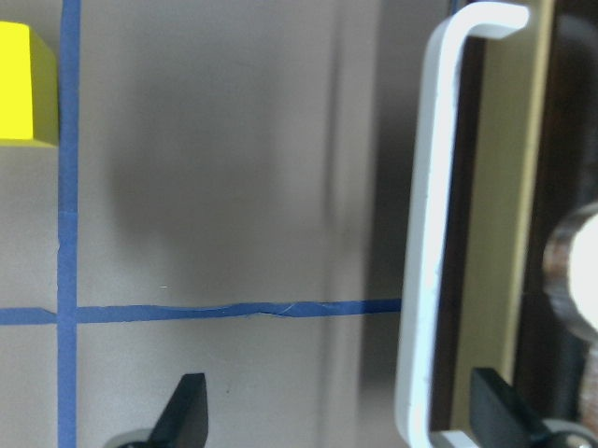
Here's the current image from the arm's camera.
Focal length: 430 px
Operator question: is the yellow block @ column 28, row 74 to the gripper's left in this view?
yes
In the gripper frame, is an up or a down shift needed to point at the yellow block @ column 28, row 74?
up
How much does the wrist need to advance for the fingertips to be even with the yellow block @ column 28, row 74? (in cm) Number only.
5.3
